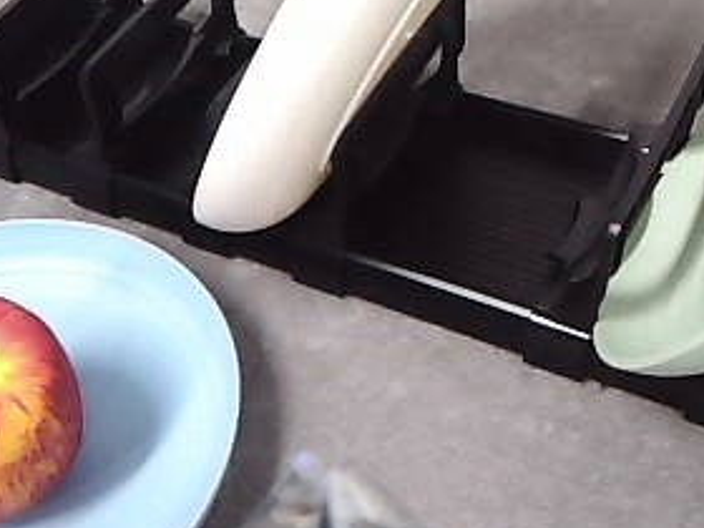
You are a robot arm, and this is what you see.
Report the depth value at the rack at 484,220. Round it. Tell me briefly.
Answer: Close to 46 centimetres.
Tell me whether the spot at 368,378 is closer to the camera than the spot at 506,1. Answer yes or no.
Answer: yes
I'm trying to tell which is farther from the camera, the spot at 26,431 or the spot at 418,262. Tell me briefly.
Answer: Farther: the spot at 418,262
